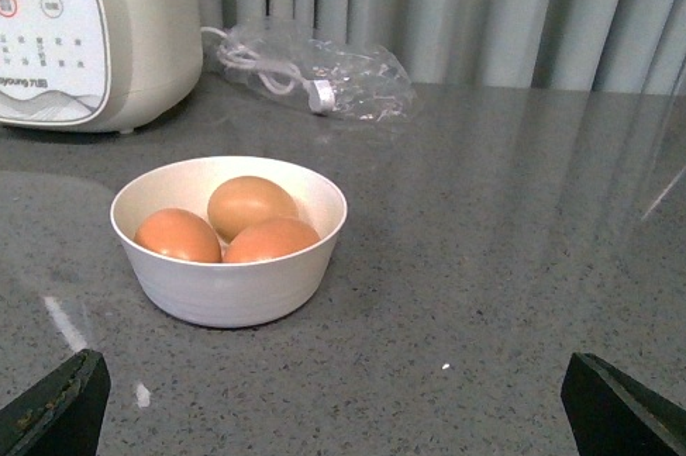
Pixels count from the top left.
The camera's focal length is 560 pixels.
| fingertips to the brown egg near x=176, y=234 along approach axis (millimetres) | 159 |
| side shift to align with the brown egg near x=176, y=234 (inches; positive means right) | -2.3 |
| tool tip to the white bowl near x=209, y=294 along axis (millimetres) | 129 |
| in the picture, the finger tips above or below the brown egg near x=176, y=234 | below |
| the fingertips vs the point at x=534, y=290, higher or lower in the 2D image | lower |
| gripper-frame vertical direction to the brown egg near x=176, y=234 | down |
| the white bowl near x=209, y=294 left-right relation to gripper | left |
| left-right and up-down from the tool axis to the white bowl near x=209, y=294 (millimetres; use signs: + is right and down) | (-40, 76) |
